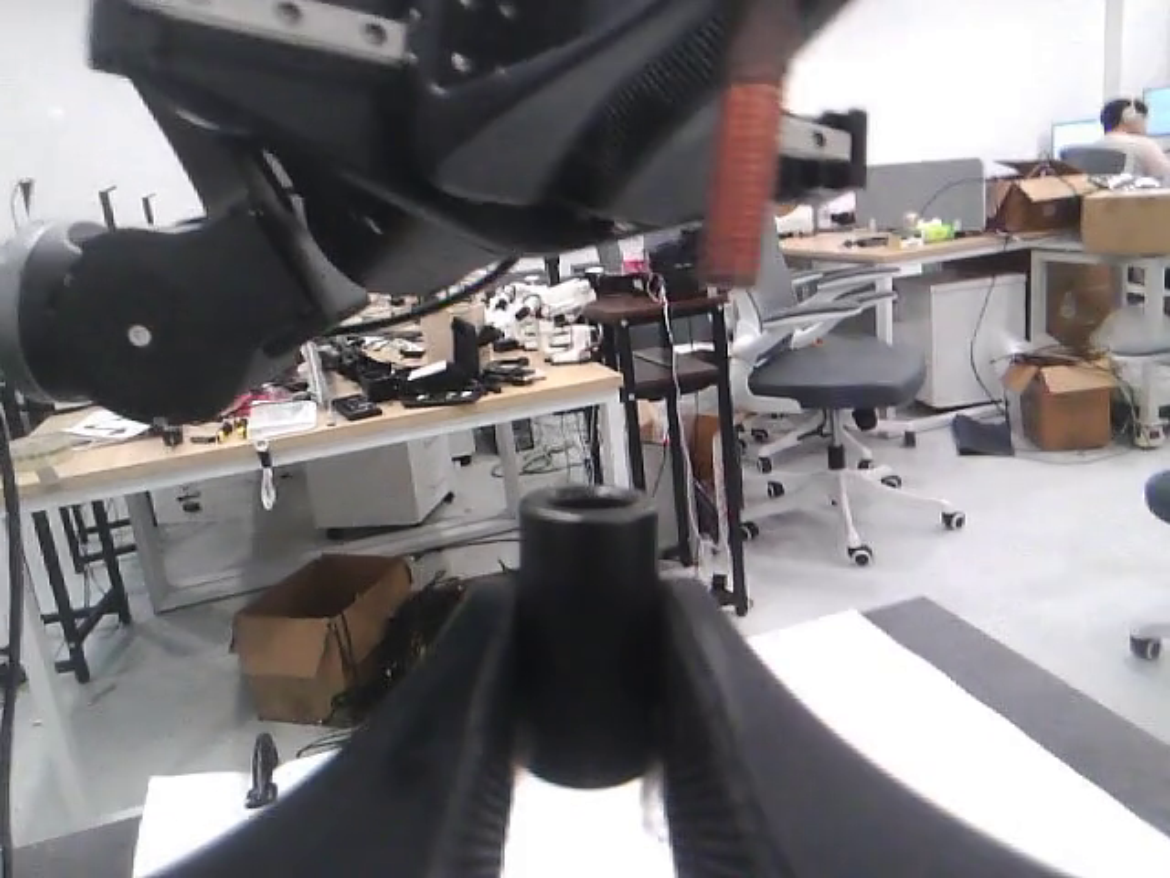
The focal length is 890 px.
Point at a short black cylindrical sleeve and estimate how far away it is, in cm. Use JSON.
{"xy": [587, 542], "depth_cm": 10.4}
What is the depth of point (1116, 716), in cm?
63.8
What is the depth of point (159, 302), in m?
0.25
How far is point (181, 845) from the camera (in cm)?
61.7
